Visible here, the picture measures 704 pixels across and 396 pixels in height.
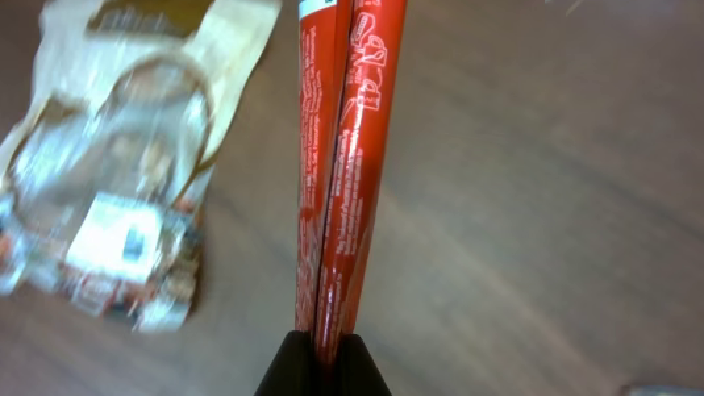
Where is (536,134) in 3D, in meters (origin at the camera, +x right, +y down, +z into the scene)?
(0.117, -0.040, 0.278)

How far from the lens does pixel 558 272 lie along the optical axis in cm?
26.1

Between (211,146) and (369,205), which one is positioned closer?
(369,205)

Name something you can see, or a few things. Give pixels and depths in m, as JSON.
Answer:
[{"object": "red stick packet", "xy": [341, 137], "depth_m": 0.085}]

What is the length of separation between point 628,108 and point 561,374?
17.2 cm

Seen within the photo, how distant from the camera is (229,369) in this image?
251 millimetres

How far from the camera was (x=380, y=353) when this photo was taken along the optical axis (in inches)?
9.95

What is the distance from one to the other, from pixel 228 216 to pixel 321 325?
197mm

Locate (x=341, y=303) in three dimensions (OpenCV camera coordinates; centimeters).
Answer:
(-0.2, 2.1, 8.6)

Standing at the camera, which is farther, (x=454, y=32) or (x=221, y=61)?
(x=454, y=32)

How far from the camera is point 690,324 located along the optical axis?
256mm

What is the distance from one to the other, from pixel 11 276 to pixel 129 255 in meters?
0.097

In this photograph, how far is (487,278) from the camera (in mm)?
261

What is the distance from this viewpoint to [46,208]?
244mm

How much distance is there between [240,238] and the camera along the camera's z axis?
0.266m

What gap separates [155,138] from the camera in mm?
254

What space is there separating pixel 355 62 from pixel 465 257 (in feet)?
0.664
